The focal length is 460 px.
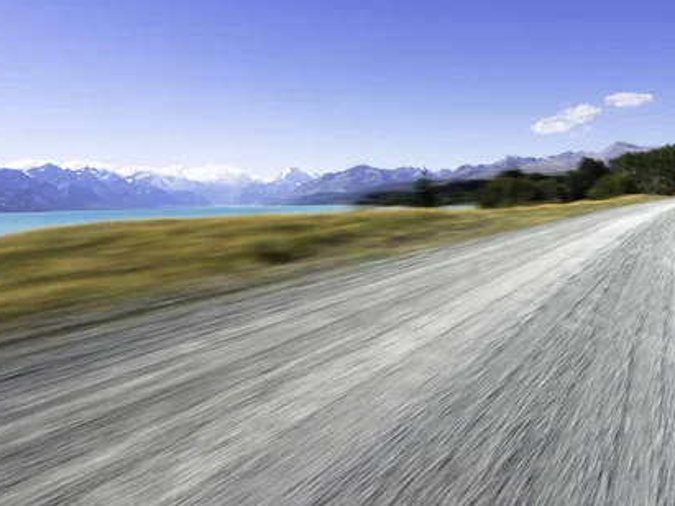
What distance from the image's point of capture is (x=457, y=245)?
11.7 metres

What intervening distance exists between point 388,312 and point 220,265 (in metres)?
4.30

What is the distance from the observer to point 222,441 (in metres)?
2.38

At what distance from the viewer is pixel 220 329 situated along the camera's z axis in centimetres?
459

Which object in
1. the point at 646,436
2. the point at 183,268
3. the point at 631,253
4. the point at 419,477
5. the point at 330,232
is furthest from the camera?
the point at 330,232

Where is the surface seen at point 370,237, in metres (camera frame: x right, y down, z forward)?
(0.91, -0.45, 13.20)

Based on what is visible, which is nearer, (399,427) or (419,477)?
(419,477)

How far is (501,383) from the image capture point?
3.13 meters

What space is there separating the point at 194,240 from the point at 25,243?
335 cm

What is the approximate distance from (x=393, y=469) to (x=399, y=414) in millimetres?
551

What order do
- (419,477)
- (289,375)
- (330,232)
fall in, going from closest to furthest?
(419,477) → (289,375) → (330,232)

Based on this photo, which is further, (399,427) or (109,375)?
(109,375)

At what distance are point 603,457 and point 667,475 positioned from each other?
24 centimetres

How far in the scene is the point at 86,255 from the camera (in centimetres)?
860

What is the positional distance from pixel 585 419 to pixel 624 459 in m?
0.38

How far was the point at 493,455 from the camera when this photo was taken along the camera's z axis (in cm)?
226

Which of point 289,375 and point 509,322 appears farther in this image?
point 509,322

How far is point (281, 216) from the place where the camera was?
17.1m

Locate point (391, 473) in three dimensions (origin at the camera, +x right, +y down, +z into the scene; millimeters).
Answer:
(234, 971, 2102)

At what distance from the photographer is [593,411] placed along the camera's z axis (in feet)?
8.97

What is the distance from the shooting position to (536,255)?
9.39 metres

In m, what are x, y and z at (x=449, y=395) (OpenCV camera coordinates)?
(0.68, 0.87, 2.94)

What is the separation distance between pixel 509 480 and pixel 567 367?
167cm
